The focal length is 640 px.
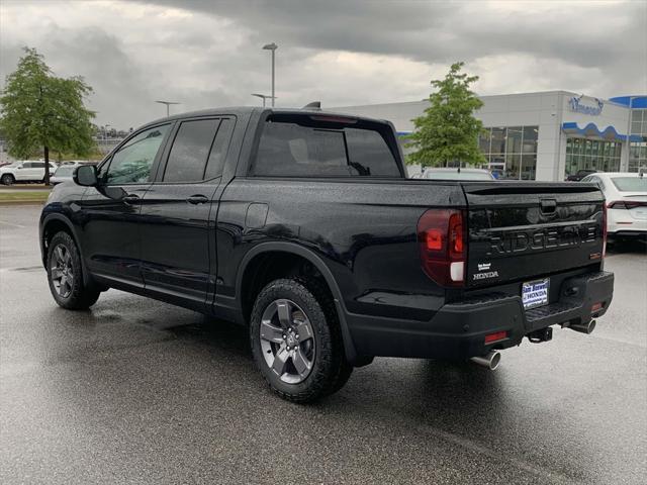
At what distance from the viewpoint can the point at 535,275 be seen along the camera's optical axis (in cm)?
383

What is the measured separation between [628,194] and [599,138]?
157 feet

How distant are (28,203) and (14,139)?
11656 mm

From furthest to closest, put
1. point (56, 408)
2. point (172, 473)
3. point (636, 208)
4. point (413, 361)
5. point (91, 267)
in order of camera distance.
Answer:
point (636, 208), point (91, 267), point (413, 361), point (56, 408), point (172, 473)

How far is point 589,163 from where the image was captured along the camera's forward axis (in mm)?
55219

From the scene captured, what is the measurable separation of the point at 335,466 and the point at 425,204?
4.67 ft

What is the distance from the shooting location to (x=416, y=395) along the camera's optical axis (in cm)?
433

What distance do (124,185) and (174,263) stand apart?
1037 mm

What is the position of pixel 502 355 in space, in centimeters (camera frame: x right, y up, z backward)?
(150, -94, -534)

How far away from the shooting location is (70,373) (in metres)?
4.64

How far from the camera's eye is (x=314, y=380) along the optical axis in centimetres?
392

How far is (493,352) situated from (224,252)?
6.38ft

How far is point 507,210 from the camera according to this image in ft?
11.7

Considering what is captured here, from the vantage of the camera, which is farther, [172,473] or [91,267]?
[91,267]

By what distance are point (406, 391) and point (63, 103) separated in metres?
35.7

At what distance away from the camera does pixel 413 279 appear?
3.42 m

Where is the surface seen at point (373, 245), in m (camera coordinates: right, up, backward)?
(0.28, -0.01, -3.54)

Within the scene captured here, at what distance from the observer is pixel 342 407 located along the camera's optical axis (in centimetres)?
410

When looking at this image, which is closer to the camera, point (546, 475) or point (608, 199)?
point (546, 475)

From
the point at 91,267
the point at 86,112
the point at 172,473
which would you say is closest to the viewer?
the point at 172,473

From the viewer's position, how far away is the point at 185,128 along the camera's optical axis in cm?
511

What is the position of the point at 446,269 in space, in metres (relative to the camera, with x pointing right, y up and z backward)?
(0.63, -0.14, -3.30)

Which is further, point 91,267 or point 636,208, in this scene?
point 636,208
